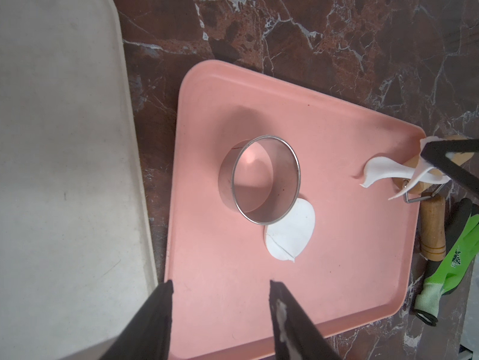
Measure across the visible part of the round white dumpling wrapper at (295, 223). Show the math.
Actual size ≈ 6.9 cm
Opposite edges: (271, 254), (311, 204)
Apparent size = √((311 - 271)² + (254 - 204)²) = 64 px
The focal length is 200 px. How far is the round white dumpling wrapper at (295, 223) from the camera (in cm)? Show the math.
Depth = focal length · actual size / apparent size = 200 · 6.9 / 64 = 21.6 cm
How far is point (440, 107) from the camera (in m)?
0.338
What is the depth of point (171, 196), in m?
0.163
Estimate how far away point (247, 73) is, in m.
0.182
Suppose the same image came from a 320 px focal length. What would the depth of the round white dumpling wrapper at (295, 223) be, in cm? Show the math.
Depth = focal length · actual size / apparent size = 320 · 6.9 / 64 = 34.5 cm
